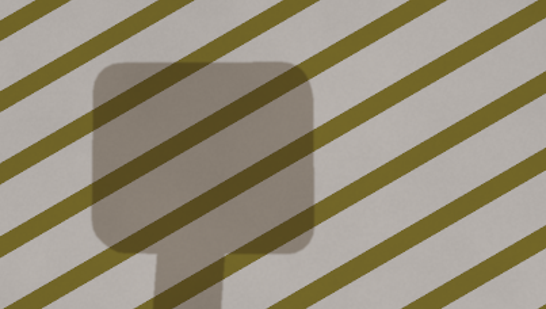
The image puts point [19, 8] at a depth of 13.9 cm.
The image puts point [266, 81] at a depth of 13.9 cm.
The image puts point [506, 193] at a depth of 13.7 cm.
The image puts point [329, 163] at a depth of 13.6 cm.
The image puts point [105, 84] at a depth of 13.7 cm.
